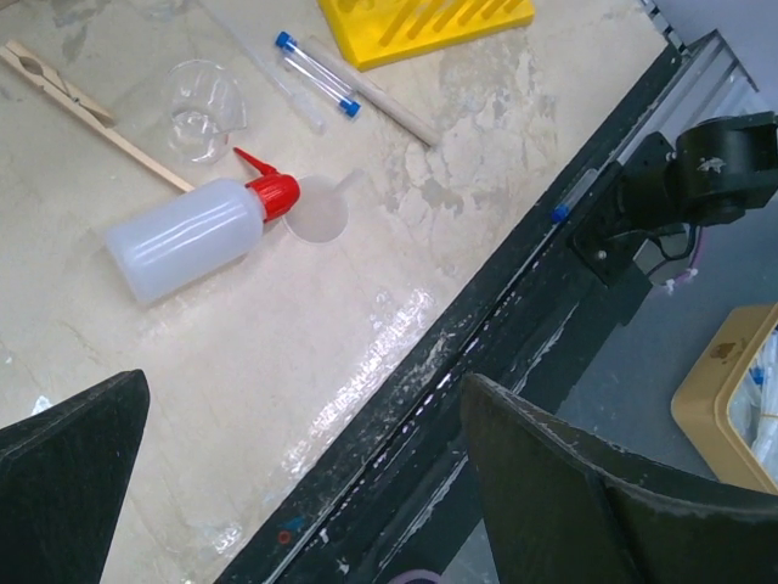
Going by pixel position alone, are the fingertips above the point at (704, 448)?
Yes.
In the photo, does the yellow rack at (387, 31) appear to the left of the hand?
No.
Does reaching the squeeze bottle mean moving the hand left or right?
left
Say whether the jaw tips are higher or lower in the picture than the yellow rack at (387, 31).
Lower.
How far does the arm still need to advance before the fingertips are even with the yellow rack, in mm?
416
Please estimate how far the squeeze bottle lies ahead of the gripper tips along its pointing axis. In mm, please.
198
